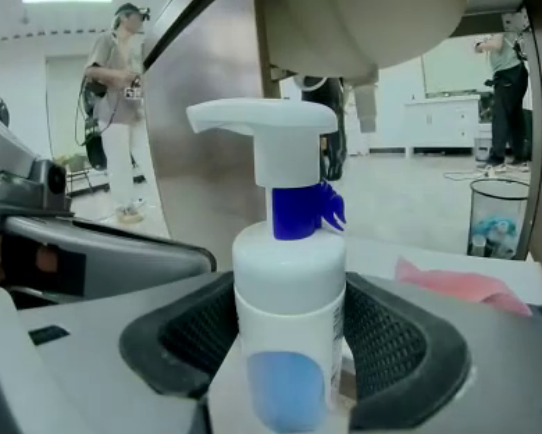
**Question:** What's the straight distance from pixel 478,138 over to the pump bottle at 289,305 (inches)? Digits only.
**Answer:** 125.1

**Question:** Please determine whether pixel 310,260 is closer to the camera than pixel 463,21. Write 1 for yes and 0 for no.
**Answer:** 1

**Question:** Distance of the pump bottle at 289,305 from the lens (inches)? Digits only.
**Answer:** 2.8

**Question:** Next: depth of pixel 171,28 minus depth of pixel 431,4. Give it in inches. Digits only.
**Answer:** 3.9

**Question:** How far does pixel 373,71 lie from the point of view of this shot (inches)? Digits only.
**Answer:** 11.0

**Question:** Depth ordering question: pixel 255,246 in front of pixel 478,138 relative to the camera? Write 1 for yes and 0 for no.
**Answer:** 1

